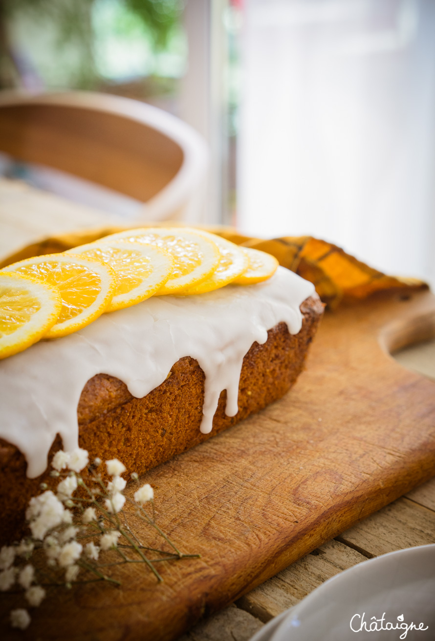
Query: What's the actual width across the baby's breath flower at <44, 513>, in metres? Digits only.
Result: 0.017
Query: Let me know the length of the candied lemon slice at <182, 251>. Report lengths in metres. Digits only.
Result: 0.056
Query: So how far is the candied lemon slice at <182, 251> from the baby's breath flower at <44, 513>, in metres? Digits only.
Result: 0.157
